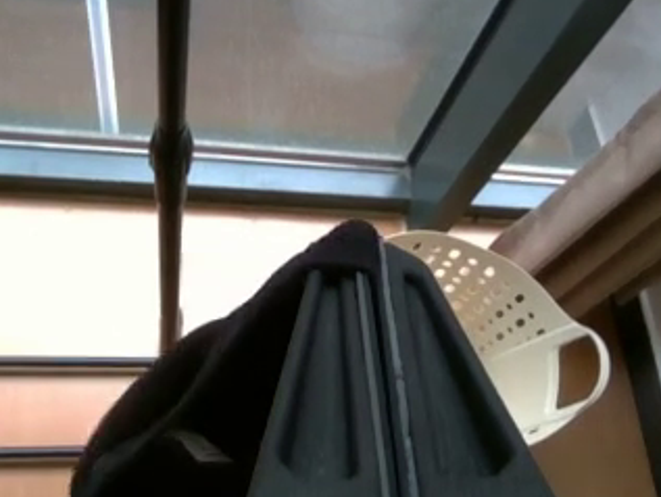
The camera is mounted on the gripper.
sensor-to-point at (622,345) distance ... 1.52 m
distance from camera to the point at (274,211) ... 1.52 m
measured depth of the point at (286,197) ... 1.50 m
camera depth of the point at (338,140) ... 1.52 m
